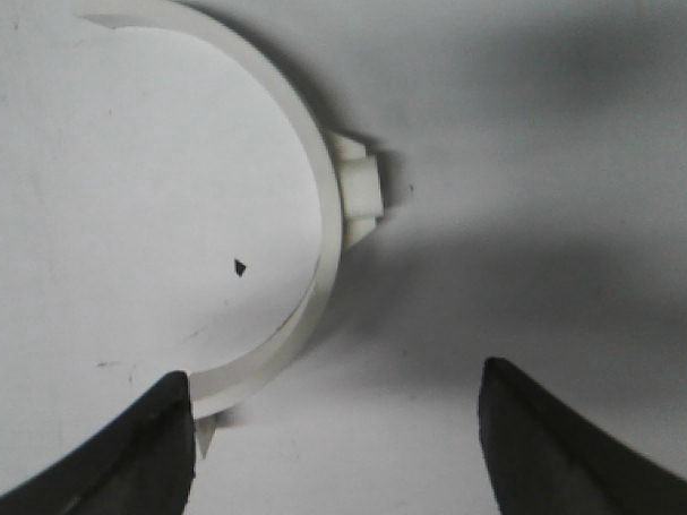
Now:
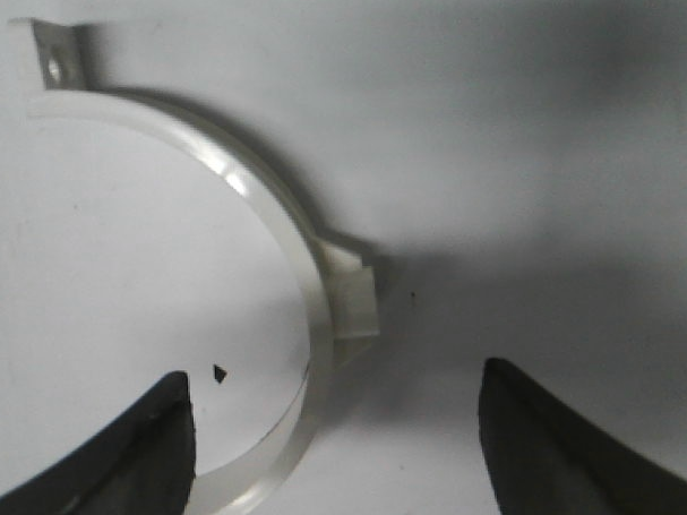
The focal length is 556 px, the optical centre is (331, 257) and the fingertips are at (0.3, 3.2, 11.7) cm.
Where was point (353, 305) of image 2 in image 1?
[359, 186]
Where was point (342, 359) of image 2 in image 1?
[348, 241]
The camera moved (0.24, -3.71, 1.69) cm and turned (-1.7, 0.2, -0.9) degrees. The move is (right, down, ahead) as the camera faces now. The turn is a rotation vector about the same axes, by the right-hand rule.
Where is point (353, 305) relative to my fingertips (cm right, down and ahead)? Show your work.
In image 1: (359, 186)
Lens distortion: small
Without the rotation = (359, 186) rotated by (1.7, -0.2, 0.9) degrees = (358, 170)
Disparity in y = 170 - 305 = -135 px
Pixels from centre = 170 - 257 = -87 px
Depth = (focal length * move down - pixels from centre * move ahead) / disparity = (556 * (-3.71) - (-87) * 1.69) / (-135) = (-2062.76 - (-147.03)) / (-135) = -1915.73 / (-135) = 14.2 cm
Right of the camera = (x - centre x) * depth / focal length = (353 - 331) * 14.2 / 556 = 0.6 cm
Down from the camera = (y - centre y) * depth / focal length = (305 - 257) * 14.2 / 556 = 1.2 cm
From the fingertips = (right, down, depth) - fingertips = (0.6, 1.2, 14.2) - (0.3, 3.2, 11.7) = (0.3, -2.0, 2.5) cm
Between the fingers? no
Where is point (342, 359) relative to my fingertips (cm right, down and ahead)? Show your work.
In image 1: (348, 241)
Lens distortion: small
Without the rotation = (348, 241) rotated by (1.7, -0.2, 0.9) degrees = (346, 225)
Disparity in y = 225 - 359 = -134 px
Pixels from centre = 225 - 257 = -32 px
Depth = (focal length * move down - pixels from centre * move ahead) / disparity = (556 * (-3.71) - (-32) * 1.69) / (-134) = (-2062.76 - (-54.08)) / (-134) = -2008.68 / (-134) = 15.0 cm
Right of the camera = (x - centre x) * depth / focal length = (342 - 331) * 15.0 / 556 = 0.3 cm
Down from the camera = (y - centre y) * depth / focal length = (359 - 257) * 15.0 / 556 = 2.8 cm
From the fingertips = (right, down, depth) - fingertips = (0.3, 2.8, 15.0) - (0.3, 3.2, 11.7) = (0.0, -0.4, 3.3) cm
Between the fingers? no
